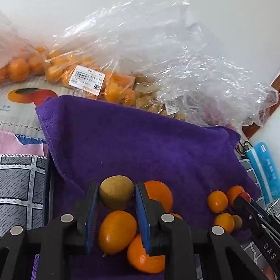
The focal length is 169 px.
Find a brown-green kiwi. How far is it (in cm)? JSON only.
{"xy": [115, 192], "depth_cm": 11.0}
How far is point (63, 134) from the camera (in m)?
0.174
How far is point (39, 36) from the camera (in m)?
0.258
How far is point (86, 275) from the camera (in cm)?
11.1
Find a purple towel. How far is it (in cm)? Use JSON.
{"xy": [146, 139], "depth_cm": 24.5}
